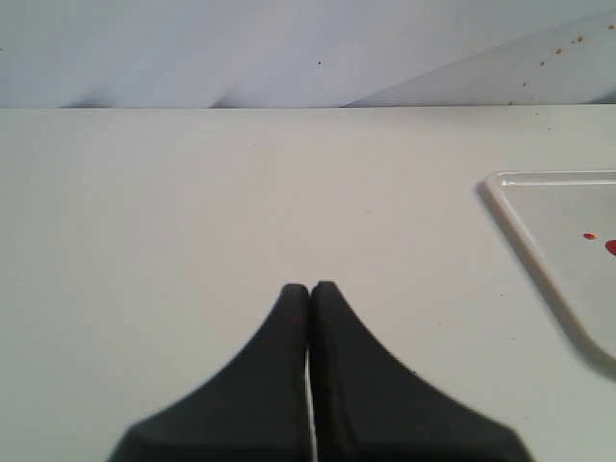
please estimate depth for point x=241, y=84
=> The camera is 59.9 centimeters from point x=241, y=84.
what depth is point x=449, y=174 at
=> Around 50.3 centimeters.
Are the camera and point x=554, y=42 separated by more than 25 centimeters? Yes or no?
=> yes
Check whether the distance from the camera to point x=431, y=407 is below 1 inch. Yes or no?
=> no
